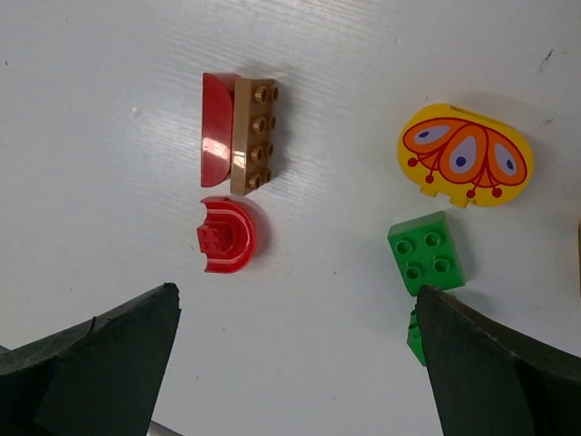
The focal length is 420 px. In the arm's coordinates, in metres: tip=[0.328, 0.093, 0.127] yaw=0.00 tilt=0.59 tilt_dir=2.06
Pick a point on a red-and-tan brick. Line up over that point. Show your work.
Red-and-tan brick: pixel (240, 133)
Spot straight below the gripper: (360, 207)
Error right in the picture ≈ -0.061 m
Error up in the picture ≈ 0.045 m
Picture right, in the arm's axes = (cos(yaw), sin(yaw)) = (cos(0.00), sin(0.00)) = (1.000, 0.000)
Picture up, in the arm's axes = (-sin(yaw), cos(yaw)) = (0.000, 1.000)
Move = error right × picture right + error up × picture up = -0.061 × (1.000, 0.000) + 0.045 × (0.000, 1.000) = (-0.061, 0.045) m
New position = tip + move = (0.328, 0.093) + (-0.061, 0.045) = (0.267, 0.138) m
Distance to move = √((-0.061)² + 0.045²) = 0.076 m
Lined up before the move (within 0.02 m)? 0.076 ≥ 0.02, so no
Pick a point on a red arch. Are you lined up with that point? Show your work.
Red arch: pixel (226, 234)
Spot straight below the gripper: (360, 207)
Error right in the picture ≈ -0.086 m
Error up in the picture ≈ -0.022 m
Picture right, in the arm's axes = (cos(yaw), sin(yaw)) = (cos(0.00), sin(0.00)) = (1.000, 0.000)
Picture up, in the arm's axes = (-sin(yaw), cos(yaw)) = (0.000, 1.000)
Move = error right × picture right + error up × picture up = -0.086 × (1.000, 0.000) + (-0.022) × (0.000, 1.000) = (-0.086, -0.022) m
New position = tip + move = (0.328, 0.093) + (-0.086, -0.022) = (0.242, 0.071) m
Distance to move = √((-0.086)² + (-0.022)²) = 0.089 m
Lined up (within 0.02 m)? 0.089 ≥ 0.02, so no
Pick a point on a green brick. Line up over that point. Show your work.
Green brick: pixel (428, 252)
Spot straight below the gripper: (360, 207)
Error right in the picture ≈ 0.042 m
Error up in the picture ≈ -0.017 m
Picture right, in the arm's axes = (cos(yaw), sin(yaw)) = (cos(0.00), sin(0.00)) = (1.000, 0.000)
Picture up, in the arm's axes = (-sin(yaw), cos(yaw)) = (0.000, 1.000)
Move = error right × picture right + error up × picture up = 0.042 × (1.000, 0.000) + (-0.017) × (0.000, 1.000) = (0.042, -0.017) m
New position = tip + move = (0.328, 0.093) + (0.042, -0.017) = (0.370, 0.076) m
Distance to move = √(0.042² + (-0.017)²) = 0.045 m
Lined up before the move (within 0.02 m)? 0.045 ≥ 0.02, so no
